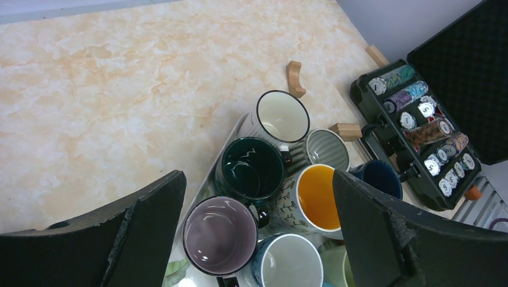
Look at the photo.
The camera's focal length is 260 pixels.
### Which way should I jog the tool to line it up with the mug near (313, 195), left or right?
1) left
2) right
2) right

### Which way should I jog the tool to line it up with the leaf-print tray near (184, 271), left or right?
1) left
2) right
1) left

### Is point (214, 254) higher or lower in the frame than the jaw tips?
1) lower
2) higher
1) lower

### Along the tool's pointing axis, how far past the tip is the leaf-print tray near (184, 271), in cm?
1.0 centimeters

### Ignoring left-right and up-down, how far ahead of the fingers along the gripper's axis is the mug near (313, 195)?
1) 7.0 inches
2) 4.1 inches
2) 4.1 inches

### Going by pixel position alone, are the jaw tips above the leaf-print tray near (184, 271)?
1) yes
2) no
1) yes

